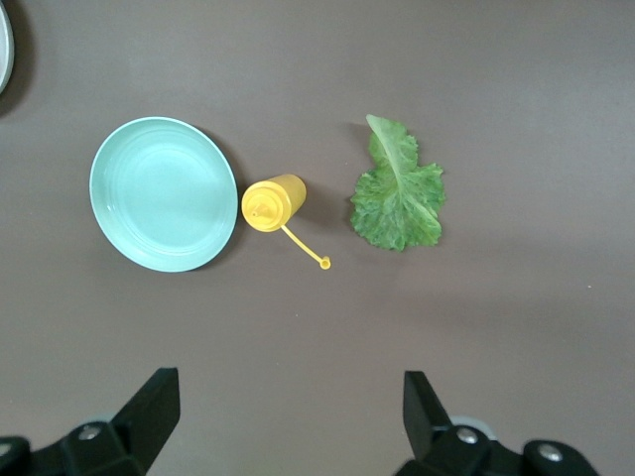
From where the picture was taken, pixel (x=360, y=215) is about 48.1 centimeters away.
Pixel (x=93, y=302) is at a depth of 56.6 centimeters.
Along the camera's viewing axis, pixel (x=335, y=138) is 47.5 centimeters out.
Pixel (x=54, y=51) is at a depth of 48.5 centimeters.
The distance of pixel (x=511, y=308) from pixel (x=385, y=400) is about 21.8 centimeters.
